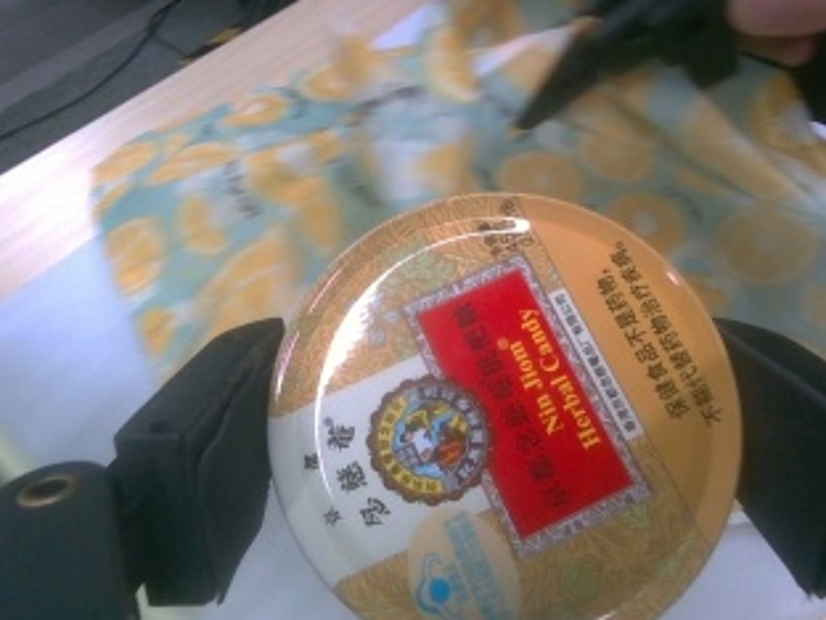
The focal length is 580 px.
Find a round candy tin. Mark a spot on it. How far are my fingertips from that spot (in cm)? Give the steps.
Where the fingertips would meet: at (486, 356), depth ≈ 11.4 cm
Round candy tin: at (504, 414), depth ≈ 7.4 cm
Ahead = object depth − fingertip depth = 7.4 − 11.4 = -4.0 cm
Right of the fingertips ≈ -0.1 cm
Down from the fingertips ≈ 0.5 cm
Total distance = √(ahead² + right² + down²) = √((-4.0)² + (-0.1)² + 0.5²) = 4.0 cm
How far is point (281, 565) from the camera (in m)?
0.220
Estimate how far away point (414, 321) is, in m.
0.078
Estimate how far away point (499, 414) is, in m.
0.074
